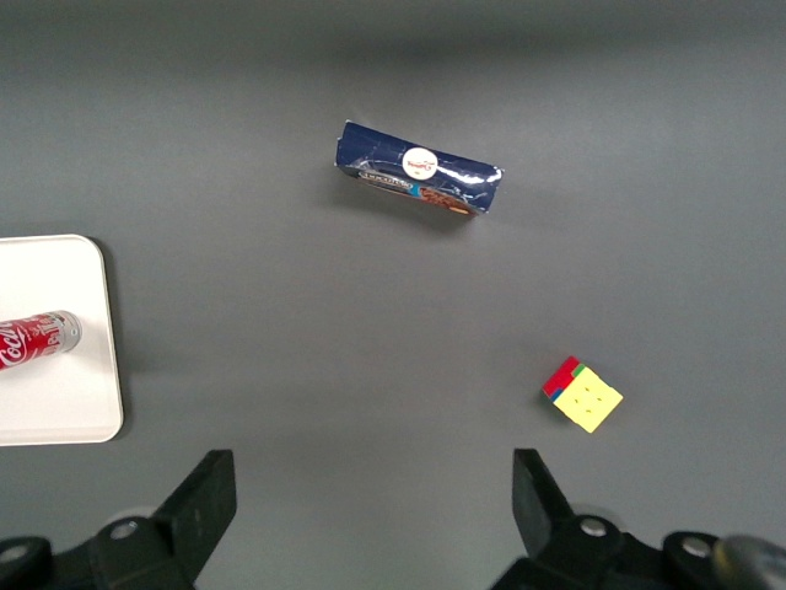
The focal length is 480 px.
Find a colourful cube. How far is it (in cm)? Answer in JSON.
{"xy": [574, 387], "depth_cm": 53.0}
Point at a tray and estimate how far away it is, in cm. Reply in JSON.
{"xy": [62, 398], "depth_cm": 60.8}
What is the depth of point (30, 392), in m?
0.61
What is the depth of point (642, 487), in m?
0.60
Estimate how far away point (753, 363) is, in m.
0.57
